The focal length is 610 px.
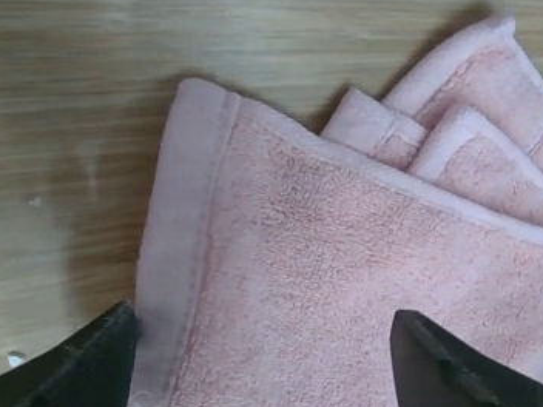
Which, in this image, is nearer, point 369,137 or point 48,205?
point 48,205

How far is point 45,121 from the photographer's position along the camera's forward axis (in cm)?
15.2

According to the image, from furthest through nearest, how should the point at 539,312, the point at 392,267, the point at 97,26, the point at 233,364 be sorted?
1. the point at 539,312
2. the point at 392,267
3. the point at 233,364
4. the point at 97,26

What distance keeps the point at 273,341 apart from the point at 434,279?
0.06 meters

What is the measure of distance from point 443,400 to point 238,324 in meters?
0.08

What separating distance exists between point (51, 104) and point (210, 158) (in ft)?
0.13

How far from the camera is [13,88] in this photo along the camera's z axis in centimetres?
14.5

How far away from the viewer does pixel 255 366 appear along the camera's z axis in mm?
175

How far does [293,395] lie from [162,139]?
8.6cm

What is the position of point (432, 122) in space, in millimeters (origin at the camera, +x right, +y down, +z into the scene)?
(51, -26, 194)

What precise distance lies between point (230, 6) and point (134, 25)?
25mm

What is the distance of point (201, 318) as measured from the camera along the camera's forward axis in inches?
6.46

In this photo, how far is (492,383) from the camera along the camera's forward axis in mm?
92

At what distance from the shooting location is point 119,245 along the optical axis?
178mm

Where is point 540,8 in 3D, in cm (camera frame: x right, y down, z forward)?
(9.0, -6.5, 20.3)

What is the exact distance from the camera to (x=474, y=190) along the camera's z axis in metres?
0.21

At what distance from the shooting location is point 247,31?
0.16 metres

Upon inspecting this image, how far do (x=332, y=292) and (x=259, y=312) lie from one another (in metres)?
0.03

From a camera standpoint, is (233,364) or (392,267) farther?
(392,267)

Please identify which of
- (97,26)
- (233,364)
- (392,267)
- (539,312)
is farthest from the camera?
(539,312)

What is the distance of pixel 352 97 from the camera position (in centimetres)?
18.4

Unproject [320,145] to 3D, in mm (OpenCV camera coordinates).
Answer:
(14, -16, 170)

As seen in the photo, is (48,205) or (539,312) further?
(539,312)
